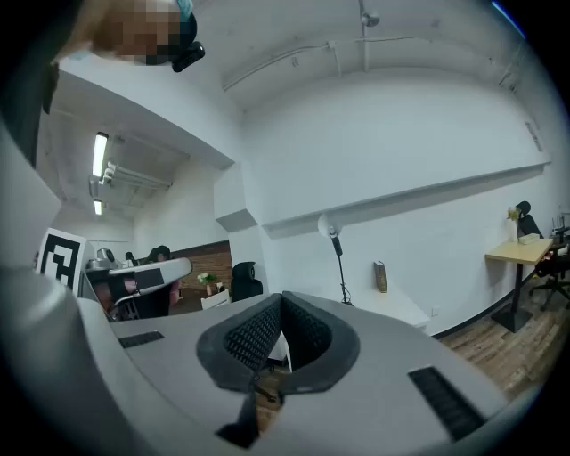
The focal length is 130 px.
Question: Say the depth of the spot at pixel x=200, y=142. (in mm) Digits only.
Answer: 900

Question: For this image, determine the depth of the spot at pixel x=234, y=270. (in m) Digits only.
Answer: 1.208

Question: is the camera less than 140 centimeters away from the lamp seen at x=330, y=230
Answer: yep

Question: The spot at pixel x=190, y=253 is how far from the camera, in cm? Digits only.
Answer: 204.3

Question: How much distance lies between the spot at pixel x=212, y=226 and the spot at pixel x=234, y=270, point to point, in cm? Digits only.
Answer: 74.8

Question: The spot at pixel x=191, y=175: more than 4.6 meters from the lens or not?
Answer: nope

